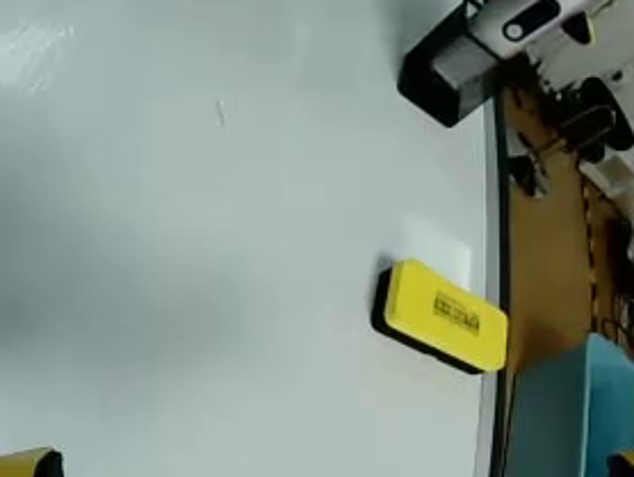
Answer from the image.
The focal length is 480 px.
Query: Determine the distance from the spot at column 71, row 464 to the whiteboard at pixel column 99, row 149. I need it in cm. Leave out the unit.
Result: 18.0
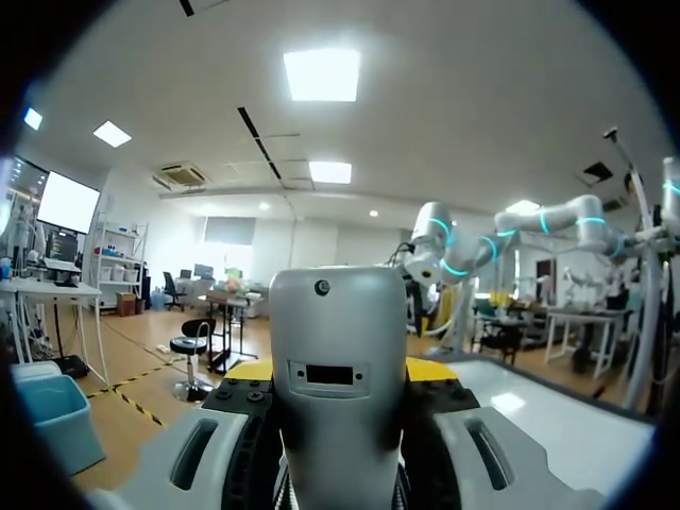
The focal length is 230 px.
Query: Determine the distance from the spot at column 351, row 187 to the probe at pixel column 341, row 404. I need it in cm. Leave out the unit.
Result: 390.7
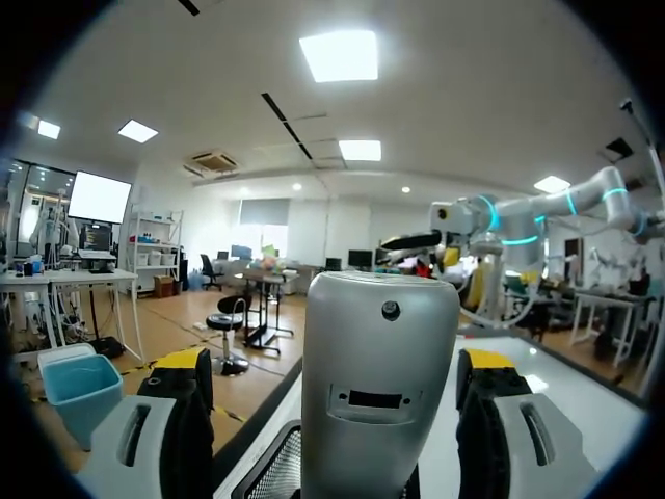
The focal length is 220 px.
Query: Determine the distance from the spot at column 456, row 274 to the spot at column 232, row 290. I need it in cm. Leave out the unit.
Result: 493.7
